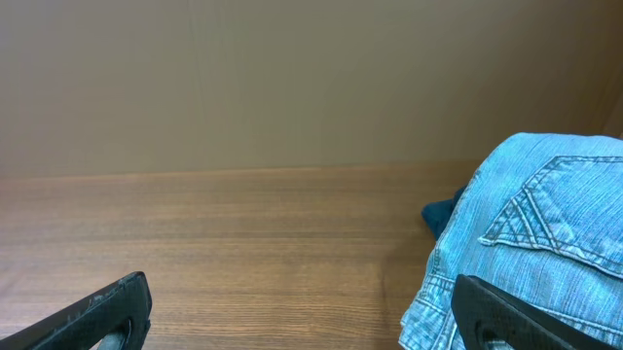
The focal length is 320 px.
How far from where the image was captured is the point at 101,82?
0.568 m

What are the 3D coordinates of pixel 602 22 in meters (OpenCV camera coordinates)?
(0.455, -0.234, 0.486)

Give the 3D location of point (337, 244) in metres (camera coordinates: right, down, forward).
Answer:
(0.037, 0.091, 0.408)

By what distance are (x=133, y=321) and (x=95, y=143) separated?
0.670m

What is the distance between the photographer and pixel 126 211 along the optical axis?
0.518 meters

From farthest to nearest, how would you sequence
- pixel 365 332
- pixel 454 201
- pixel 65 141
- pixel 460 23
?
pixel 65 141
pixel 460 23
pixel 454 201
pixel 365 332

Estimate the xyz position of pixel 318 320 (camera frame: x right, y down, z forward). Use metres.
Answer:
(0.010, 0.142, 0.304)

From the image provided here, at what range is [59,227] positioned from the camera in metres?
0.488

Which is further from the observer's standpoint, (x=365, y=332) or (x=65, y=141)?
(x=65, y=141)

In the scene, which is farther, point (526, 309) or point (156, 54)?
point (156, 54)

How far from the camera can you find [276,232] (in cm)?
43.8

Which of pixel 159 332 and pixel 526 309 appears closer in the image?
pixel 526 309

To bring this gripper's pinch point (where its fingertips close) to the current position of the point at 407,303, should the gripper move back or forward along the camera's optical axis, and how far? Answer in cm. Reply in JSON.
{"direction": "forward", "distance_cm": 22.1}

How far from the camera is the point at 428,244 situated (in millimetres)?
397

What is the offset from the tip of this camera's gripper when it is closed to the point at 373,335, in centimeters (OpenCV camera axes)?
(5.9, 11.3, 19.1)

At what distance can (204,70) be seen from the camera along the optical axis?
21.66 inches

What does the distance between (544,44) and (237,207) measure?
1.841 ft

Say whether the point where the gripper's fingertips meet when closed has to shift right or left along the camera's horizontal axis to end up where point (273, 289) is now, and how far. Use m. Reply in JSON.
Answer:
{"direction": "left", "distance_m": 0.039}

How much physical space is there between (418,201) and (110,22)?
22.86 inches

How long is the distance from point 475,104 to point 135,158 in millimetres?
659

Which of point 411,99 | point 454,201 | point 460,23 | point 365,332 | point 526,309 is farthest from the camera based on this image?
point 411,99

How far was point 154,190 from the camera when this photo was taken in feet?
1.913

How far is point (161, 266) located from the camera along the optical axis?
0.390 m

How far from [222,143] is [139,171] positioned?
195mm

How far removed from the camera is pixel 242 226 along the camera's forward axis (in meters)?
0.458

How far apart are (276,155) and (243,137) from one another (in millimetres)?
72

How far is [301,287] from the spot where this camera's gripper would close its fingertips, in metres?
0.266
